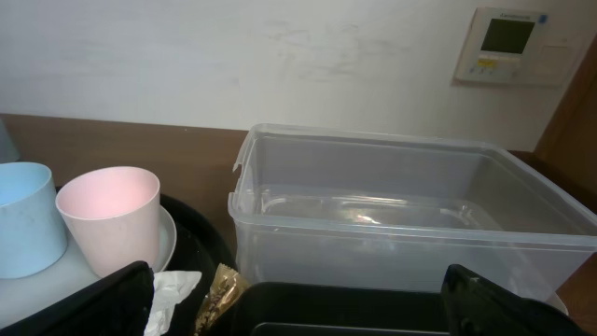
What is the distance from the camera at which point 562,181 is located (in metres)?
0.58

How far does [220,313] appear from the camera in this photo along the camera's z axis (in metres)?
0.25

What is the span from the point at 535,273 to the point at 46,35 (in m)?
0.77

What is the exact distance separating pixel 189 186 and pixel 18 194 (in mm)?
186

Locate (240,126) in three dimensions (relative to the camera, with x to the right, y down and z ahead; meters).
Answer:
(-0.114, -0.083, 0.620)

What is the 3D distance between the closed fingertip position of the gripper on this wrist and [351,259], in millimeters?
166

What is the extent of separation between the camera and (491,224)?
1.264 ft

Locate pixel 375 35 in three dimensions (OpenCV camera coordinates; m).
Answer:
(0.143, -0.237, 0.540)

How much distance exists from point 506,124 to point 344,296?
58.4 cm

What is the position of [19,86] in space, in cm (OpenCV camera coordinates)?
(-52.3, -15.3, 56.7)

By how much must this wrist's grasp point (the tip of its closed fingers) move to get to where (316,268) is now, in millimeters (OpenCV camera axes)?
(18, 51, 161)

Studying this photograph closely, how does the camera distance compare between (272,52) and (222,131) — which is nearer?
(272,52)

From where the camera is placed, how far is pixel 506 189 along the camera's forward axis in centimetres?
36.5

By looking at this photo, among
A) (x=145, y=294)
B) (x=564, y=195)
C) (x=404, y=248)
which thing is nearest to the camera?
(x=145, y=294)

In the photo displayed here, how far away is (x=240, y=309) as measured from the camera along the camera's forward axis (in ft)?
0.82

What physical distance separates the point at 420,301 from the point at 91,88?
64.4 cm

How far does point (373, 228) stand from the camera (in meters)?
0.23

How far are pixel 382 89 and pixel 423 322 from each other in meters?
0.44

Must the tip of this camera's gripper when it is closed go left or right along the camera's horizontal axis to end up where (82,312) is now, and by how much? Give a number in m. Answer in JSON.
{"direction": "left", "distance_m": 0.046}

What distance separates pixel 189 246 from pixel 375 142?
0.26 m

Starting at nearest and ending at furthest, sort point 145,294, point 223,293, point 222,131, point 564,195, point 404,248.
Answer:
point 145,294, point 404,248, point 223,293, point 564,195, point 222,131

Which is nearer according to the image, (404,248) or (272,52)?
(404,248)

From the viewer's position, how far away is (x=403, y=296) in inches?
10.40

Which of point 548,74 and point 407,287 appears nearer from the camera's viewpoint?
point 407,287

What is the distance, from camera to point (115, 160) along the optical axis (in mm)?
471

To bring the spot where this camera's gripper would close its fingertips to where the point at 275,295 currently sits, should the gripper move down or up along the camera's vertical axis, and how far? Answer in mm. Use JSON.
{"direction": "down", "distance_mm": 74}

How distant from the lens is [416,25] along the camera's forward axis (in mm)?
534
